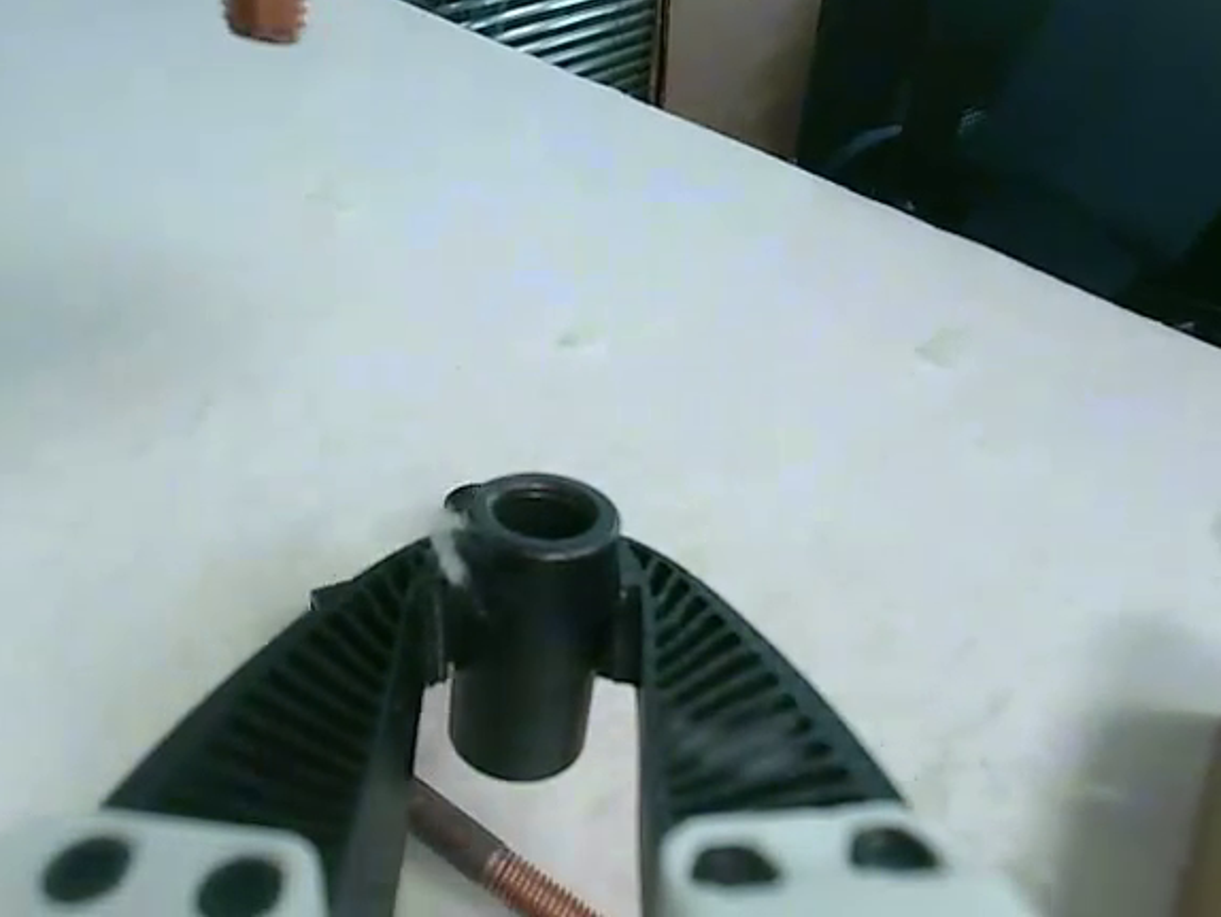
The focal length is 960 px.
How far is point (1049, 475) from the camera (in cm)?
31.8
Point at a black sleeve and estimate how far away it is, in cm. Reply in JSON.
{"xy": [530, 622], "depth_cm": 11.7}
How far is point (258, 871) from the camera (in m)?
0.074
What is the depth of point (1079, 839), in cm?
22.1
